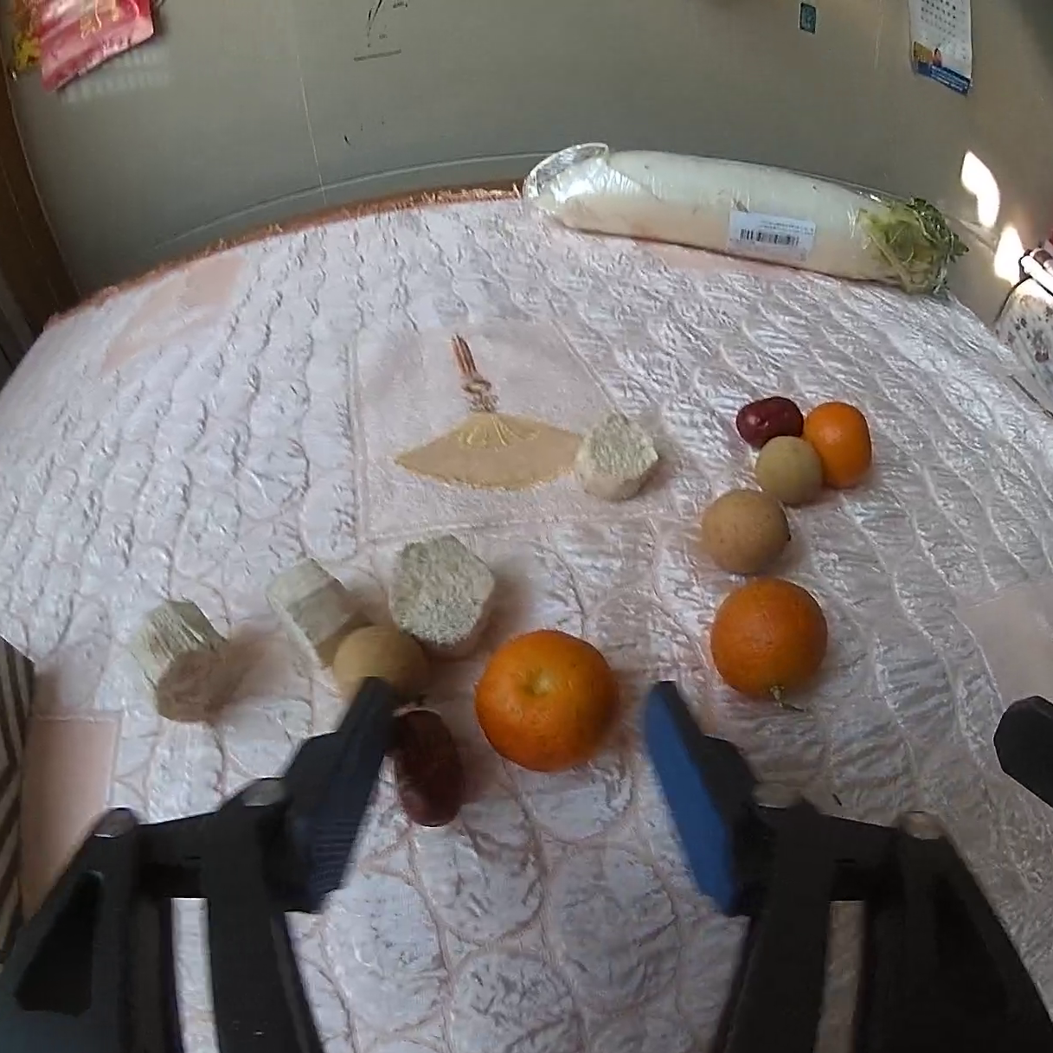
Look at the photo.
1. If the camera fired its flash, would the big orange seen at (545,693) catch less of that light than the tan fan motif?
no
2. To stretch a string straight from the camera to one object, which needs the longer string, the tan fan motif or the big orange seen at (545,693)?
the tan fan motif
